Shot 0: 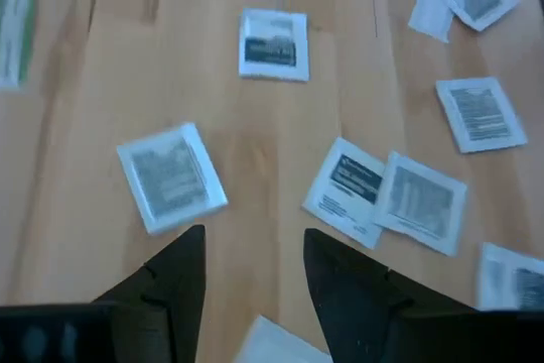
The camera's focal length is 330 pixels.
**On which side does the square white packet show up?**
left

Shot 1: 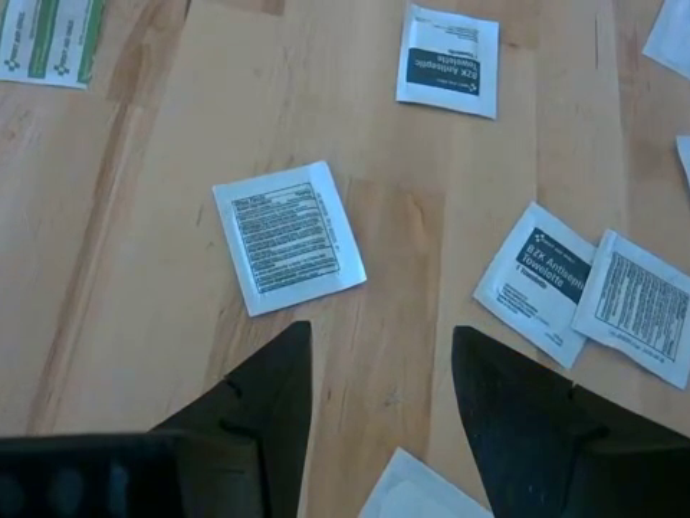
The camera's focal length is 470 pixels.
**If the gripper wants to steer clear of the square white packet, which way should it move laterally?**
left

